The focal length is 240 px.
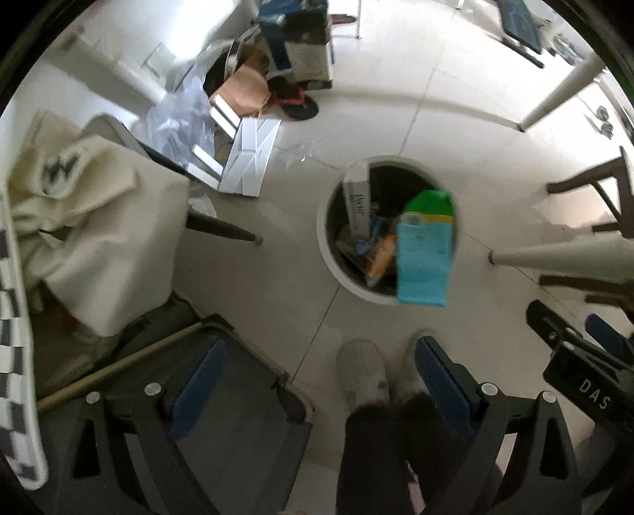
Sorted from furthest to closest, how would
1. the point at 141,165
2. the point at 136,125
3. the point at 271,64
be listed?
the point at 271,64 > the point at 136,125 > the point at 141,165

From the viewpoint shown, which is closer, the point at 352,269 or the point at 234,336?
the point at 352,269

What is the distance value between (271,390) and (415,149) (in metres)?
0.745

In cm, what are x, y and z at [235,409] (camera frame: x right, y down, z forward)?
(-17.4, 29.7, 42.1)

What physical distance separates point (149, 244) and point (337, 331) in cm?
49.7

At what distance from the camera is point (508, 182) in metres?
0.538

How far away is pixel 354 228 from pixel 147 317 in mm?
482

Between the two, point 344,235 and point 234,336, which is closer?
point 344,235

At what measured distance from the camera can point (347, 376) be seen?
0.554 m

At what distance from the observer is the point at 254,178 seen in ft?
2.159

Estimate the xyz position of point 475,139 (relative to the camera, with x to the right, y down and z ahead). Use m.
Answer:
(0.480, -0.390, 0.545)

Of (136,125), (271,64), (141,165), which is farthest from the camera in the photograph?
(271,64)

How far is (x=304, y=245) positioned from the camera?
2.079ft

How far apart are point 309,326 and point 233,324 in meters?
0.225

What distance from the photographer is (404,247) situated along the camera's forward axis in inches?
14.18

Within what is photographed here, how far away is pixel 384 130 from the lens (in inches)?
23.32

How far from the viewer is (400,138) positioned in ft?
1.925

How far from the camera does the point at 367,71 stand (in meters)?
0.590

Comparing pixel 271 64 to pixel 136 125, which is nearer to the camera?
pixel 136 125

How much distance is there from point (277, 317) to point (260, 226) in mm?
257

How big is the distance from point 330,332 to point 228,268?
0.338m

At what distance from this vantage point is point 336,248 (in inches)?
17.93

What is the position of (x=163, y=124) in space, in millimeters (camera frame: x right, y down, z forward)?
(-422, -387, 471)
